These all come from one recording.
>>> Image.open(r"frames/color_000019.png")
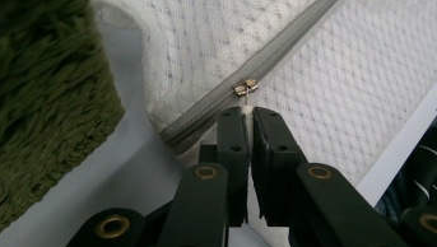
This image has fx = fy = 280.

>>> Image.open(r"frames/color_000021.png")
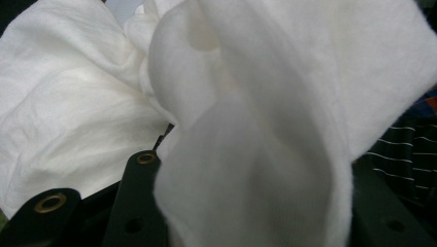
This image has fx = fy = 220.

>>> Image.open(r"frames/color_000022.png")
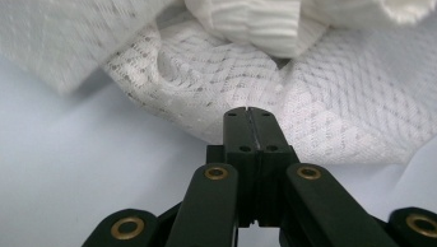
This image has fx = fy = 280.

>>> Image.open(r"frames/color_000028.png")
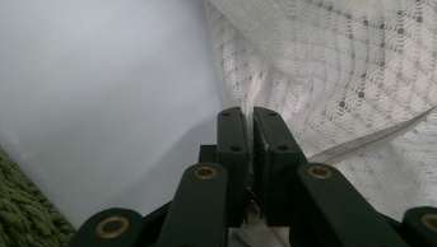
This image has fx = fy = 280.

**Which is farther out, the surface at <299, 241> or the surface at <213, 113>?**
the surface at <213, 113>

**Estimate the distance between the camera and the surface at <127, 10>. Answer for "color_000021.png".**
0.495 m

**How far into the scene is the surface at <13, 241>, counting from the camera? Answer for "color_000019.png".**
0.111 m

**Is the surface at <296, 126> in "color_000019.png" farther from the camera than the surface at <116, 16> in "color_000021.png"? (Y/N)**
N

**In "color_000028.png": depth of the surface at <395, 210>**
0.102 m

